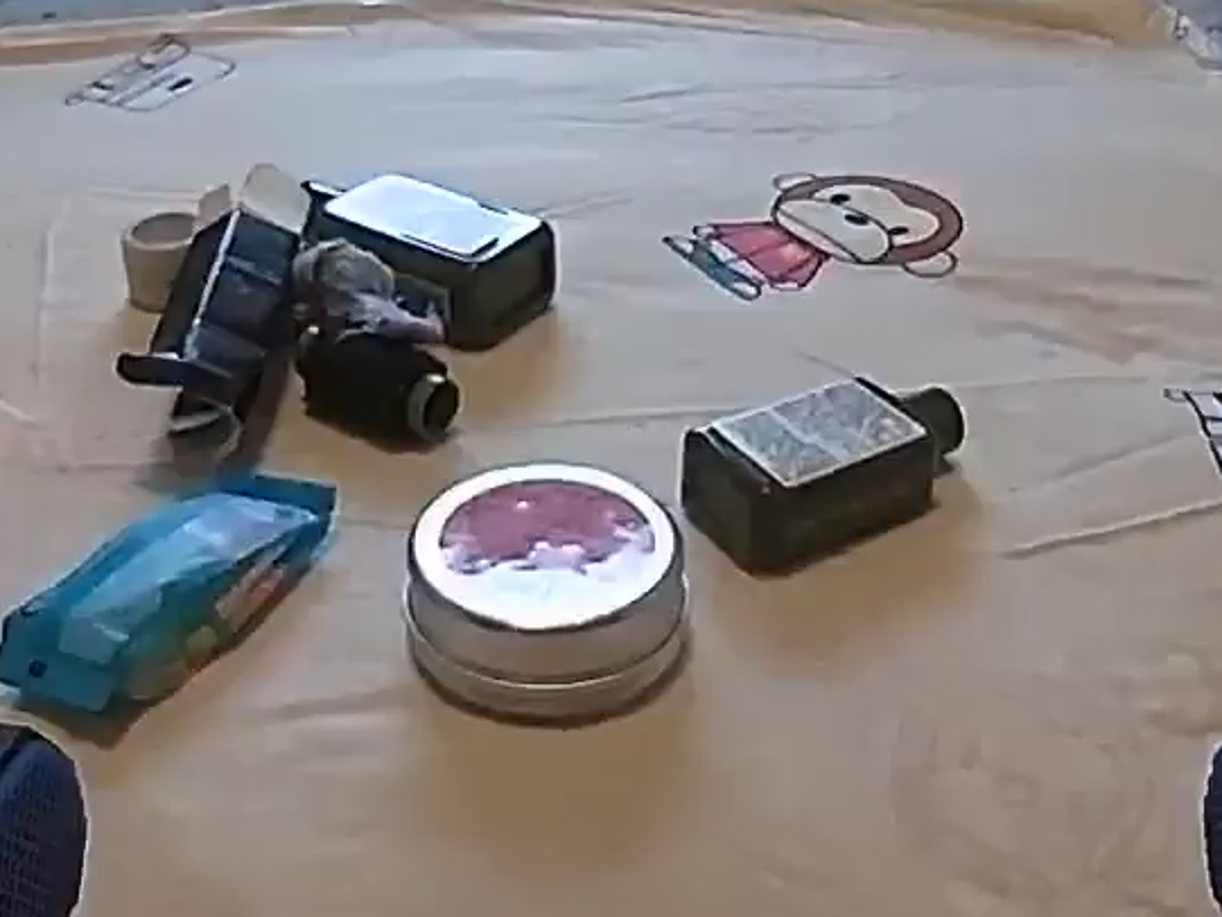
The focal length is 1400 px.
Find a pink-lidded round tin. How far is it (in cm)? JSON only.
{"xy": [540, 568], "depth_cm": 32.2}
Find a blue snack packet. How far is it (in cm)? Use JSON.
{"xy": [213, 559], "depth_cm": 33.1}
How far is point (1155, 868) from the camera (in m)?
0.277
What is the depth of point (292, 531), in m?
0.352
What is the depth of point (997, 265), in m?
0.516
